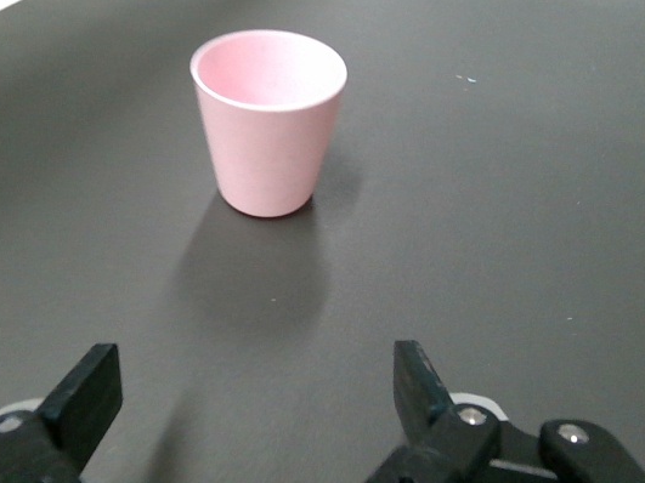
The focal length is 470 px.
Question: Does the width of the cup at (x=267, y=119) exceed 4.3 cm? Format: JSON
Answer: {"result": true}

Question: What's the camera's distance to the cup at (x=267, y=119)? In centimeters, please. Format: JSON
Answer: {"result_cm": 20.8}

